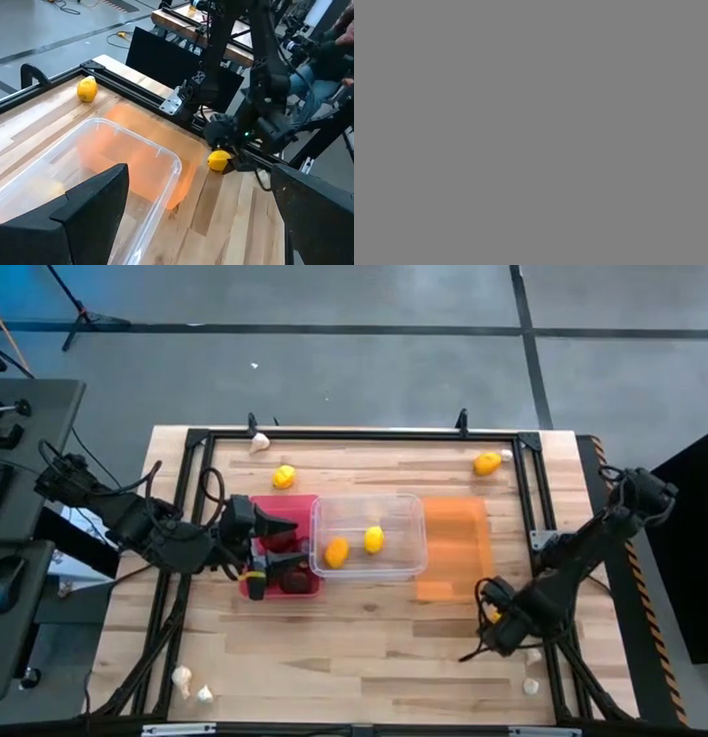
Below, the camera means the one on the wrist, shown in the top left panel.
Please tell me whether the spot at pixel (43, 116) or the spot at pixel (168, 159) is farther from the camera. Reply in plain English. -> Between the spot at pixel (43, 116) and the spot at pixel (168, 159), the one lying at greater depth is the spot at pixel (43, 116).
Say whether the spot at pixel (291, 50) sits closer to the lens than the spot at pixel (16, 125) does. Write 1 for yes and 0 for no. -> 0
Estimate depth: the spot at pixel (270, 17). (in centimetres) Round it. Reply in plain English. -> The spot at pixel (270, 17) lies at roughly 48 centimetres from the camera.
